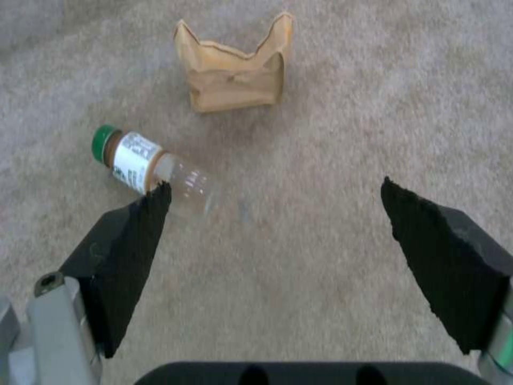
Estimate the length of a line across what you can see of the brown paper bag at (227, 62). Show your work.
Real size ≈ 12.9 cm
Edges: (184, 66), (287, 58)
Size in pixels = √((287 - 184)² + (66 - 58)²) = 103 px
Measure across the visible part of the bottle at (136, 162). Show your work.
Real size ≈ 16.0 cm
Edges: (93, 138), (211, 204)
Size in pixels = √((211 - 93)² + (204 - 138)²) = 135 px
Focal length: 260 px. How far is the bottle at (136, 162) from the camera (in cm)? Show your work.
Depth = focal length × real size / size in pixels = 260 × 16.0 / 135 = 30.8 cm
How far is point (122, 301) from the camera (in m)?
0.083
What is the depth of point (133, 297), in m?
0.091
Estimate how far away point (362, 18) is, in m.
0.491
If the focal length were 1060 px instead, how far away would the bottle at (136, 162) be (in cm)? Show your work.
Depth = focal length × real size / size in pixels = 1060 × 16.0 / 135 = 125.6 cm
